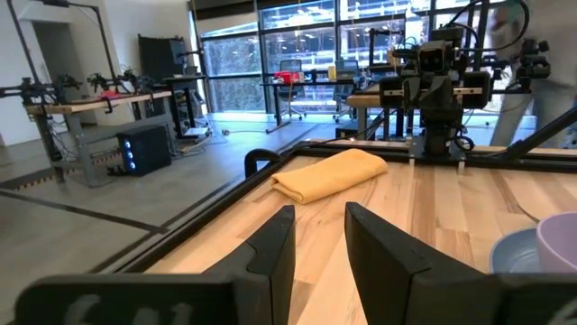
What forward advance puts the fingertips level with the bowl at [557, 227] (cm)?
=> 16.8 cm
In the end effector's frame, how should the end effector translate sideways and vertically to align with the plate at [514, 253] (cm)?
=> right by 25.7 cm; down by 16.2 cm
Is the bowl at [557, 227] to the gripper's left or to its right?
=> right
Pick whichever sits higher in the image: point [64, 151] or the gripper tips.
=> point [64, 151]
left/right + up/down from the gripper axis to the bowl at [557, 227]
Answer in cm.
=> right by 26.9 cm; down by 10.9 cm
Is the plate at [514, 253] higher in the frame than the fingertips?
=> no
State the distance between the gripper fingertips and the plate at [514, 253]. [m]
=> 0.361 m
